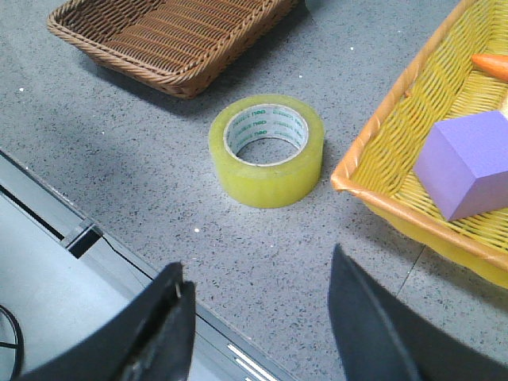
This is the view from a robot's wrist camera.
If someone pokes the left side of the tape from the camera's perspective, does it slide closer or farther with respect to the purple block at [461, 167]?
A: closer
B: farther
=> A
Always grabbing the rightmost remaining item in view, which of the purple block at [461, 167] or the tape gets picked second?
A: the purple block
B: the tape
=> B
